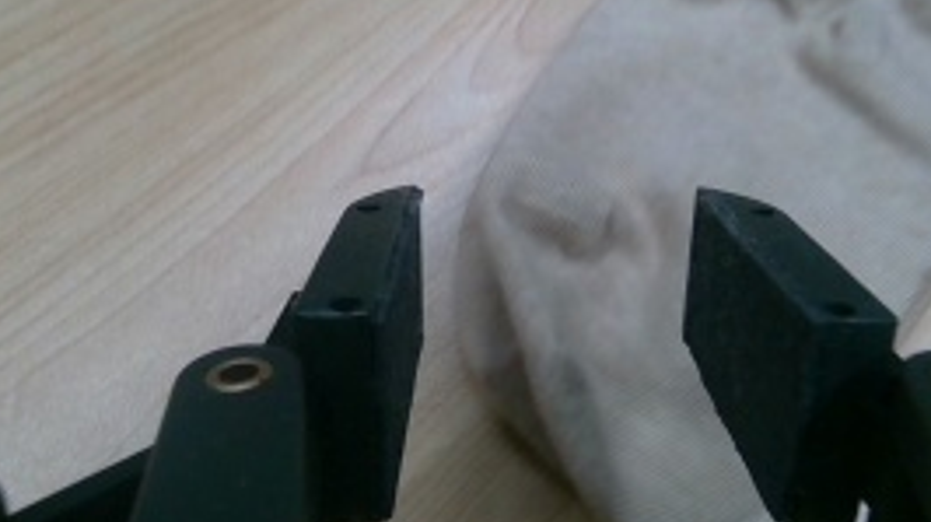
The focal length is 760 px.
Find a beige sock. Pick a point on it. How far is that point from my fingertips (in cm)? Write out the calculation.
Where the fingertips would meet: at (548, 257), depth: about 11.4 cm
Beige sock: at (796, 64), depth: about 16.4 cm
Forward = object depth - fingertip depth = 16.4 - 11.4 = 5.0 cm
Right of the fingertips: about 5.8 cm
Down from the fingertips: about -3.8 cm
Distance = sqrt(forward^2 + right^2 + down^2) = sqrt(5.0^2 + 5.8^2 + (-3.8)^2) = 8.5 cm
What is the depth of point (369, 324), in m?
0.073
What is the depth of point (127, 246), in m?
0.146
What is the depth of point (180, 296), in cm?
14.2
